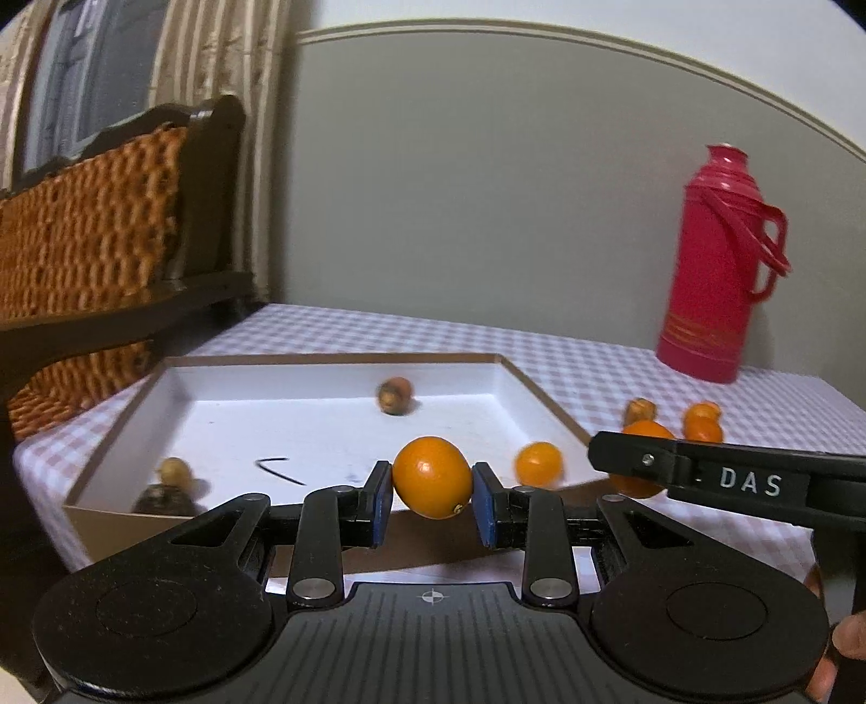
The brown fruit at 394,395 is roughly 3.3cm across.
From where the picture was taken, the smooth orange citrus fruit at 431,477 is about 13.8cm away.
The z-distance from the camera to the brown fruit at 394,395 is 34.6cm.
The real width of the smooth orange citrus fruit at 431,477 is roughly 2.8cm.
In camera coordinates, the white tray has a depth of 39.0cm.
